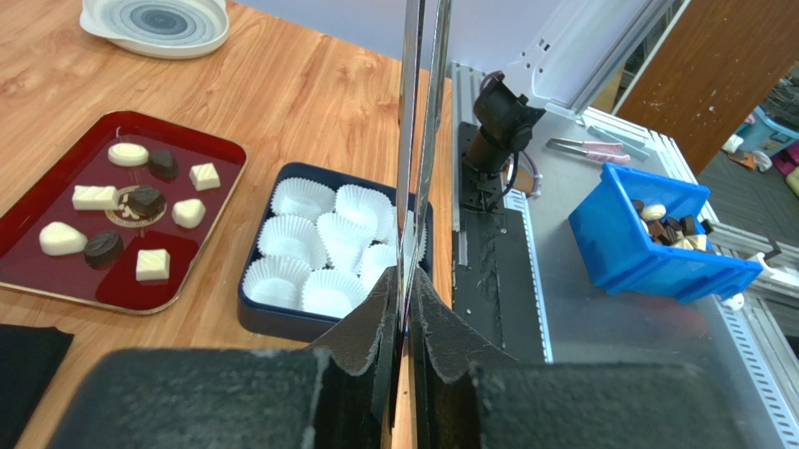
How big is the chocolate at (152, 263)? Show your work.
Actual size ≈ 3.0 cm
Edge pixels: (152, 249), (152, 280)
Apparent size = 280 - 249 = 31 px
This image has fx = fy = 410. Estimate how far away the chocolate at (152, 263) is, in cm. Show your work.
Distance from the camera = focal length * actual size / apparent size = 410 * 3.0 / 31 = 39.7 cm
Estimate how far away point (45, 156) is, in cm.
42.5
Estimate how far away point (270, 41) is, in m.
0.68
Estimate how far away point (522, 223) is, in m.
0.61
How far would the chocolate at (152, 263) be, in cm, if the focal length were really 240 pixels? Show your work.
Distance from the camera = focal length * actual size / apparent size = 240 * 3.0 / 31 = 23.2 cm
